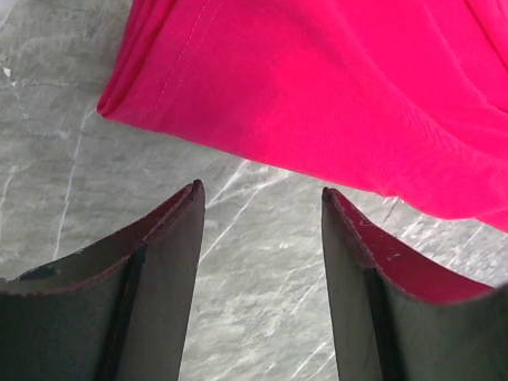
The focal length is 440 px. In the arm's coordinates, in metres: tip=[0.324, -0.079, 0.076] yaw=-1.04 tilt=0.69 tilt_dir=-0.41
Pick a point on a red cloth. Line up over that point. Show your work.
Red cloth: pixel (386, 34)
Going straight down, the gripper lands at: (192, 129)
Offset right in the picture ≈ 0.113 m
Offset up in the picture ≈ 0.028 m
Picture right, in the arm's axes = (cos(yaw), sin(yaw)) = (cos(-1.04), sin(-1.04)) = (0.506, -0.862)
Picture up, in the arm's axes = (-sin(yaw), cos(yaw)) = (0.862, 0.506)
Move = offset right * picture right + offset up * picture up = 0.113 * (0.506, -0.862) + 0.028 * (0.862, 0.506) = (0.081, -0.083) m
New position = tip + move = (0.324, -0.079) + (0.081, -0.083) = (0.405, -0.162) m
Distance to move = sqrt(0.081^2 + (-0.083)^2) = 0.116 m
Lined up already (within 0.02 m)? 0.116 >= 0.02, so no
